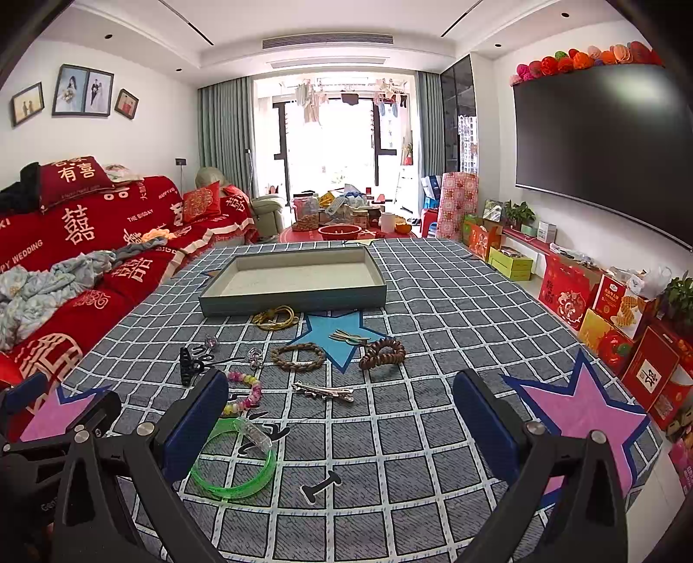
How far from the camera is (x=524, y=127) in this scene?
1.596 meters

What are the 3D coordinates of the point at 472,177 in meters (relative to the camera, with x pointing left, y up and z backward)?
(-1.396, 1.241, -2.349)

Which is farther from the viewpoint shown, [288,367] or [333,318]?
[333,318]

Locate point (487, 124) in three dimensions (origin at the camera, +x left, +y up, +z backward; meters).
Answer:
(-1.603, 1.860, -2.104)

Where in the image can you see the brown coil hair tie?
(383,353)

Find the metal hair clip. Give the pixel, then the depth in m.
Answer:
(323, 392), 0.244 m

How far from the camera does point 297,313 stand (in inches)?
15.49

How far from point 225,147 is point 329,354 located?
376.5 cm

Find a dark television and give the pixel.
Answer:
(602, 147)

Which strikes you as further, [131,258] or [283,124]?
[283,124]

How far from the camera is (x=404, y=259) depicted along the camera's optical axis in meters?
0.592

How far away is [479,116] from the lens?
81.98 inches

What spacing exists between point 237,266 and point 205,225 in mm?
1466

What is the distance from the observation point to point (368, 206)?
1.592 metres

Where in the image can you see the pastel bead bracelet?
[247, 390]

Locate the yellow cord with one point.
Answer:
(275, 317)

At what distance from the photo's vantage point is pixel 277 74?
2.595 meters

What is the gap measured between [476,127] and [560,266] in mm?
1935

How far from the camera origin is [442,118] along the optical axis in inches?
112.97

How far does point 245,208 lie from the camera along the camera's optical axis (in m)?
2.349

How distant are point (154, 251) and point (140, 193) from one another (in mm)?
923

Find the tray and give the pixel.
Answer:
[295, 283]

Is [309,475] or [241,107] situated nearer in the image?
[309,475]
